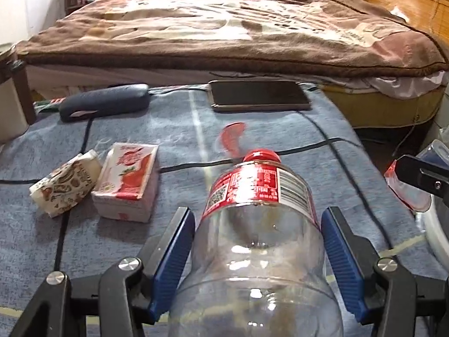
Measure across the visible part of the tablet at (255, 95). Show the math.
Real span ≈ 15.9 cm
Opposite edges: (209, 96), (306, 95)
Span in the image = √((306 − 209)² + (96 − 95)²) = 97 px
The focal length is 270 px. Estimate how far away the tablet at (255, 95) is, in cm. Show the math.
Distance from the camera = focal length × real span / span in the image = 270 × 15.9 / 97 = 44.3 cm
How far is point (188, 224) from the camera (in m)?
0.11
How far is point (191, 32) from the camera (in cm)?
88.9
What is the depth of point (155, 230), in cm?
21.9
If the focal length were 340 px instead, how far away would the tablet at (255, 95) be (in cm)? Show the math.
Distance from the camera = focal length × real span / span in the image = 340 × 15.9 / 97 = 55.7 cm
